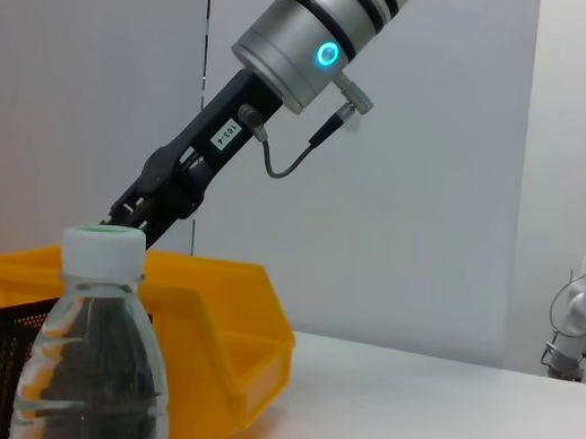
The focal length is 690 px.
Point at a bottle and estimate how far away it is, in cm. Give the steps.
Position in the image: (91, 371)
Edges: (31, 354), (162, 354)
Size in the image = 162 - 31 = 131 px
True size ~ 5.0 cm
Distance = focal length * true size / size in the image = 690 * 5.0 / 131 = 26.3 cm
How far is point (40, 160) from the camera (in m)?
0.653
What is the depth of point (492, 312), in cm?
81.7
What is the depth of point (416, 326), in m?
0.849
